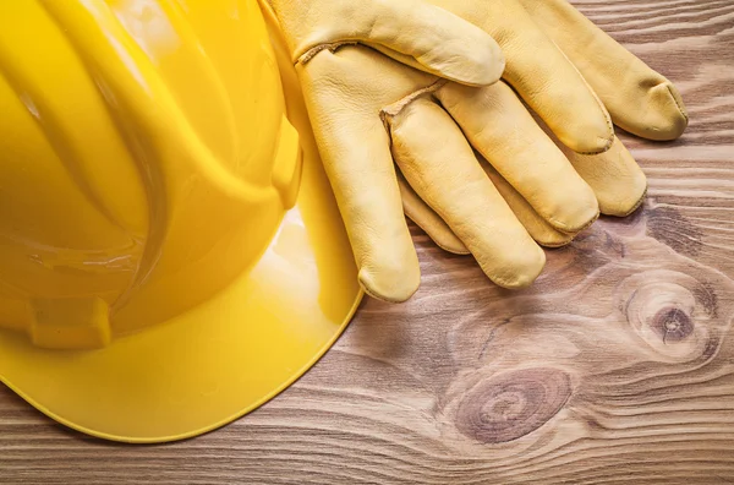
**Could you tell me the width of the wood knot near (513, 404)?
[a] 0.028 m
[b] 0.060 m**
[a] 0.028 m

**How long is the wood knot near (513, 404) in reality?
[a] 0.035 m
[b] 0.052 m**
[b] 0.052 m

